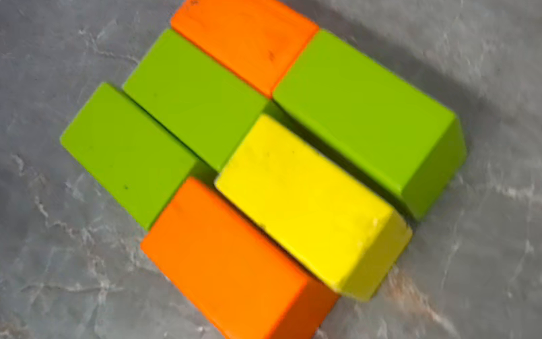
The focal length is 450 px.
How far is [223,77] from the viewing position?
0.18m

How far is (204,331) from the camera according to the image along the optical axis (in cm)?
18.2

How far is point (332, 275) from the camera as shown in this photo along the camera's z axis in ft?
0.43

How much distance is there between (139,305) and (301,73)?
0.361 feet

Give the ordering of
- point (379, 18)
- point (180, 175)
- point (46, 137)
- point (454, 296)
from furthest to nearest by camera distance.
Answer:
1. point (46, 137)
2. point (379, 18)
3. point (180, 175)
4. point (454, 296)

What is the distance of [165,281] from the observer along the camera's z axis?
0.20 m

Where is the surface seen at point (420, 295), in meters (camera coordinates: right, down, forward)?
(0.051, 0.040, 0.145)

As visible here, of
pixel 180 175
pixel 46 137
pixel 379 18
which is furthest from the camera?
pixel 46 137

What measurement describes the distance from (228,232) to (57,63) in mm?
165

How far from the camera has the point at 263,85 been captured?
169mm

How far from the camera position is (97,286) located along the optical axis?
21.4 centimetres

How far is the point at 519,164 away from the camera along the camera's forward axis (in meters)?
0.14

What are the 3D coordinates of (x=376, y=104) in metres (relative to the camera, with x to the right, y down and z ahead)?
(0.034, -0.019, 0.145)

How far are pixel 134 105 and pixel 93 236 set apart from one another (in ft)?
0.21

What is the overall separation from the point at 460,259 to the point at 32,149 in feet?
0.70

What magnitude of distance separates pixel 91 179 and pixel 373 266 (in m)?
0.15

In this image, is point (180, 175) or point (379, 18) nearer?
point (180, 175)

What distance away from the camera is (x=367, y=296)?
150 mm

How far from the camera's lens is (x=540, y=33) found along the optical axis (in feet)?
0.52

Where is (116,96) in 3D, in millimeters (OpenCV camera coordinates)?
(-55, -24, 201)

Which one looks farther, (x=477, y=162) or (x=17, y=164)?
(x=17, y=164)

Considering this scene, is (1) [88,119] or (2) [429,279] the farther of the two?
(1) [88,119]

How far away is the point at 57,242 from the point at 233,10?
12.5 centimetres
